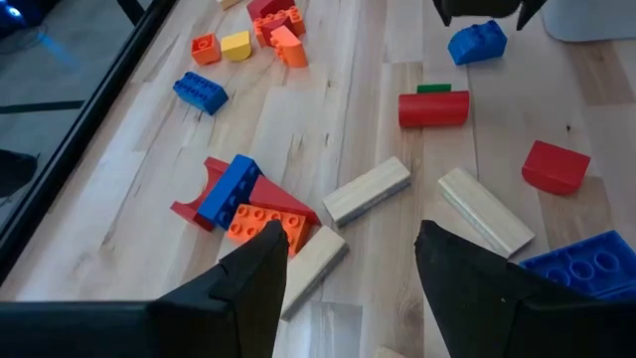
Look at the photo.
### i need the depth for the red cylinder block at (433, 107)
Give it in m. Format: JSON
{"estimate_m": 0.290}

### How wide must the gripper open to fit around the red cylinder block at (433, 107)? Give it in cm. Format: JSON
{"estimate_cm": 3.0}

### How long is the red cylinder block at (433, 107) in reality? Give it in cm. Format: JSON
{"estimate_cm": 6.0}

